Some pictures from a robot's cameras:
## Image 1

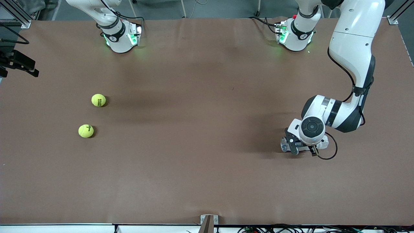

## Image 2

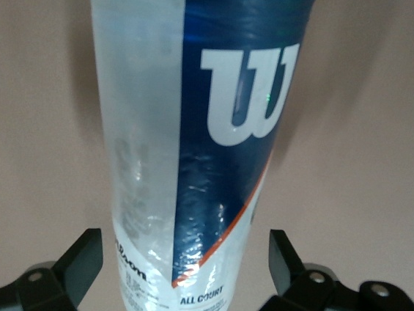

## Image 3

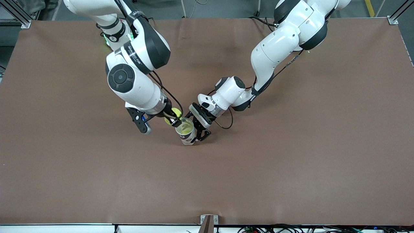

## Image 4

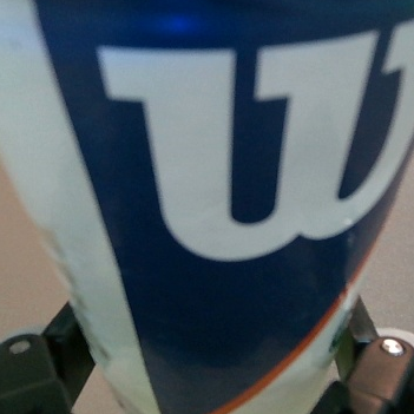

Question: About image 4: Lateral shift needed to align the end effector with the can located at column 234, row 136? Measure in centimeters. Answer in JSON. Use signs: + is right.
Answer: {"right_cm": 0.9}

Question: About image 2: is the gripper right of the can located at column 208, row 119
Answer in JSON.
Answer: {"estimate": false}

